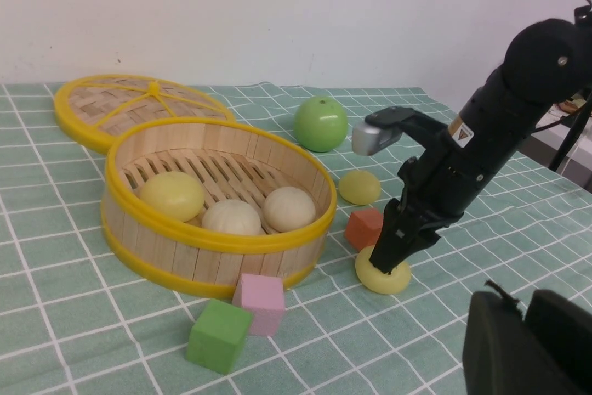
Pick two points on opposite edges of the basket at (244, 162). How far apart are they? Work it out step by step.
Physical size ~ 20.4 cm
Edges: (102, 198), (332, 219)
Size in pixels = sqrt((332 - 102)**2 + (219 - 198)**2) = 231 px
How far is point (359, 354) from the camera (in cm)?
41.1
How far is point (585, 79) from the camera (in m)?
0.340
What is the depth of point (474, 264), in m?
0.584
